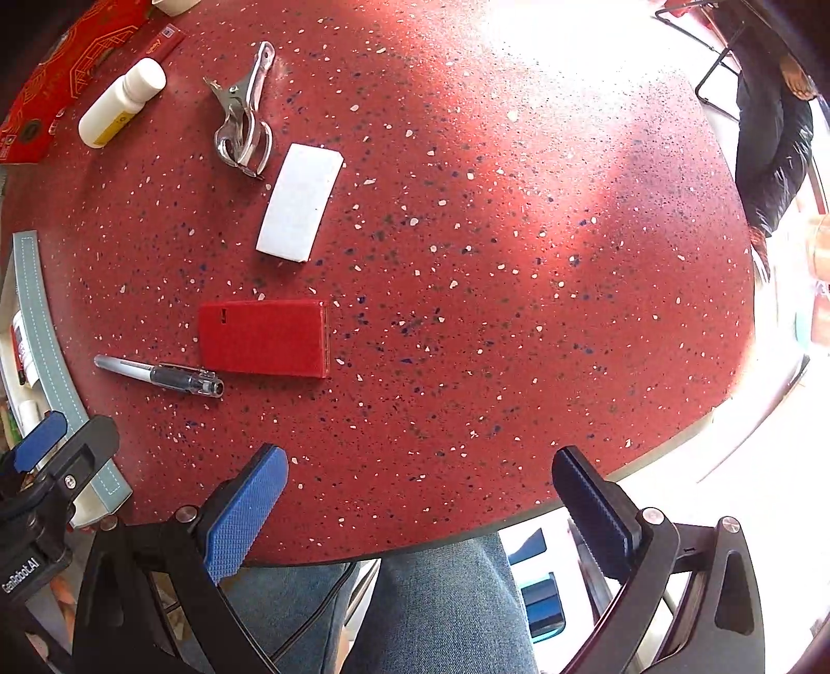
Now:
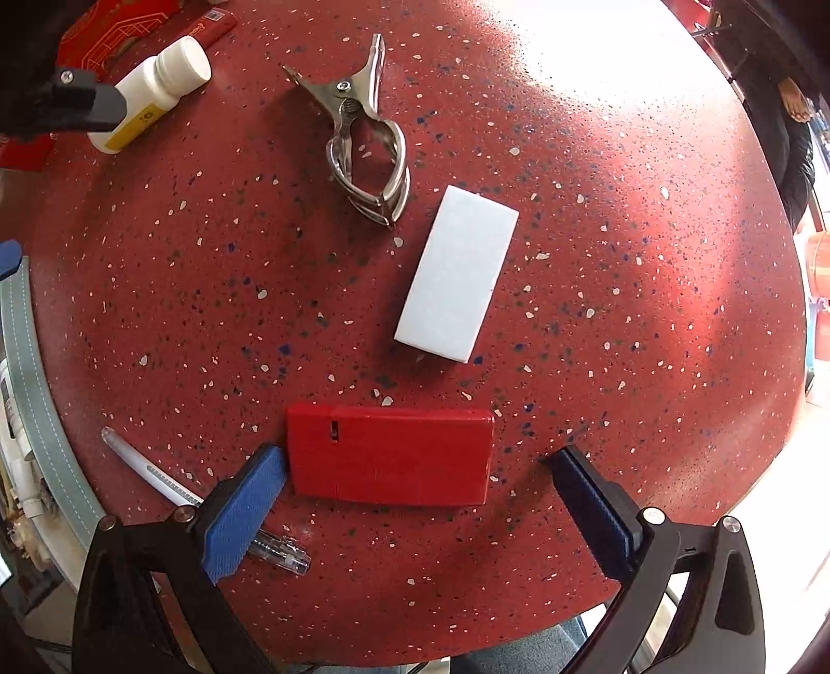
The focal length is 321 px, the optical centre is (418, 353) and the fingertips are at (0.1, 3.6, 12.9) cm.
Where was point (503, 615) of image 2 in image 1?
[383, 514]
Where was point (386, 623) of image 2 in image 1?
[286, 510]
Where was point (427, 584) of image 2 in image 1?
[307, 464]
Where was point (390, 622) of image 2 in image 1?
[289, 509]
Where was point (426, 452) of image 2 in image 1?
[276, 330]
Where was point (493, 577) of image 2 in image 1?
[360, 466]
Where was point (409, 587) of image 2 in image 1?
[294, 467]
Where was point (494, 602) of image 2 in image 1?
[370, 496]
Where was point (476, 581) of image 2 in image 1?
[347, 468]
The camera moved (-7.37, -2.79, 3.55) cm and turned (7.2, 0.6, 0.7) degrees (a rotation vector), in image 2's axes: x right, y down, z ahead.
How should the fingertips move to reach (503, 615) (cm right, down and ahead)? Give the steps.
Same point in image 1: (383, 514)
Lens distortion: too large to triangulate
Estimated depth ≈ 14.1 cm
Right of the camera ≈ 5.2 cm
Down from the camera ≈ 15.8 cm
Offset = (right, down, depth) − fingertips = (5.2, 15.8, 14.1) − (0.1, 3.6, 12.9) = (5.1, 12.2, 1.2) cm
Between the fingers? no
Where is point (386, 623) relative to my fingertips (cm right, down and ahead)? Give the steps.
Same point in image 1: (286, 510)
Lens distortion: too large to triangulate
Estimated depth ≈ 14.2 cm
Right of the camera ≈ -1.9 cm
Down from the camera ≈ 16.3 cm
Offset = (right, down, depth) − fingertips = (-1.9, 16.3, 14.2) − (0.1, 3.6, 12.9) = (-2.0, 12.7, 1.3) cm
Between the fingers? no
